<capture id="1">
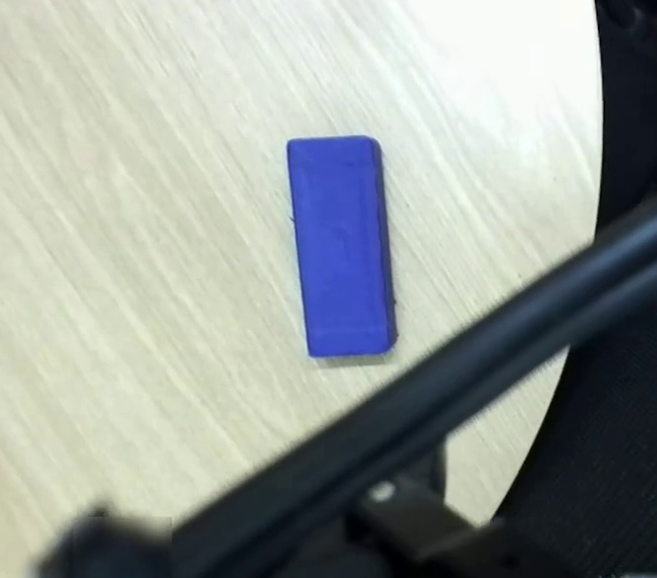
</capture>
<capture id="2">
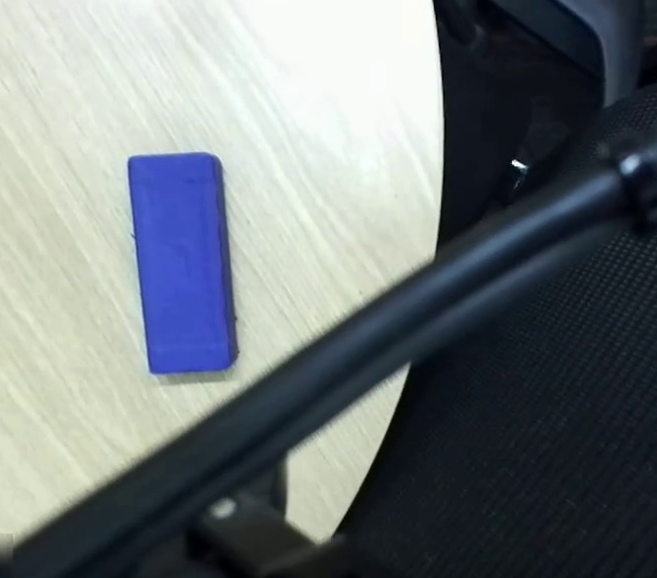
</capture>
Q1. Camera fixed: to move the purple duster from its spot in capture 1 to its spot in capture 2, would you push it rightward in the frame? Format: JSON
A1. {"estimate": "no"}

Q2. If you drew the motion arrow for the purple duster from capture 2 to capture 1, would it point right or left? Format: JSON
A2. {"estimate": "right"}

